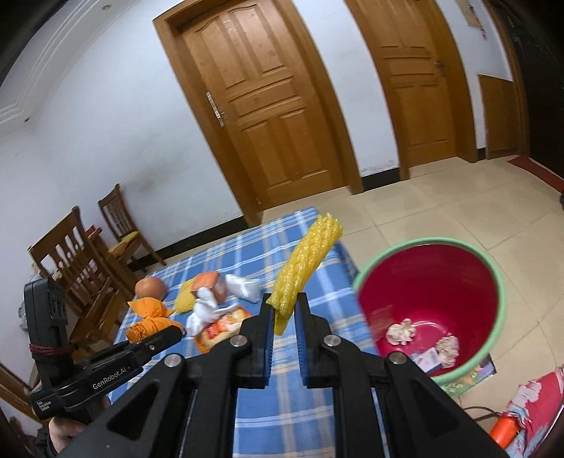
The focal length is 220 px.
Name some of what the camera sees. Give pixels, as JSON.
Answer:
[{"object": "yellow foam net", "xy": [307, 261]}]

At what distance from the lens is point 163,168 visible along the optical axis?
1.478m

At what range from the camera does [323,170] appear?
1738 mm

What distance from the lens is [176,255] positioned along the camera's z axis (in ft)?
6.468

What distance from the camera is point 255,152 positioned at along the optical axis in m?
1.663

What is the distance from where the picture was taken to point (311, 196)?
6.083 feet

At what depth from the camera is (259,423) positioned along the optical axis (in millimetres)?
179

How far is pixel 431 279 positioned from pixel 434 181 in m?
1.473

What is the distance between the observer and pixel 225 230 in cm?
183.4

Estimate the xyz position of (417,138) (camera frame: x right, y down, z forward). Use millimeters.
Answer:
(1210, -956, 1500)

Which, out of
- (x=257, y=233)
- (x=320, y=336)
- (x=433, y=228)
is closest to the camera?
(x=320, y=336)

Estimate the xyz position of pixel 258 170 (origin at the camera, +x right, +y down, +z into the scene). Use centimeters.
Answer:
(-20.2, -63.4, 175.4)

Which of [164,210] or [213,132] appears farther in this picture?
[164,210]

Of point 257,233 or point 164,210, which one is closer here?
point 257,233

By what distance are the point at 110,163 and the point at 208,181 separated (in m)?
1.016

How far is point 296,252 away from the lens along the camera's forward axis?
0.142 metres

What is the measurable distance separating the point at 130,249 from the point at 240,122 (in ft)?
4.575

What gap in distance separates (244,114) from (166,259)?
157.3 centimetres
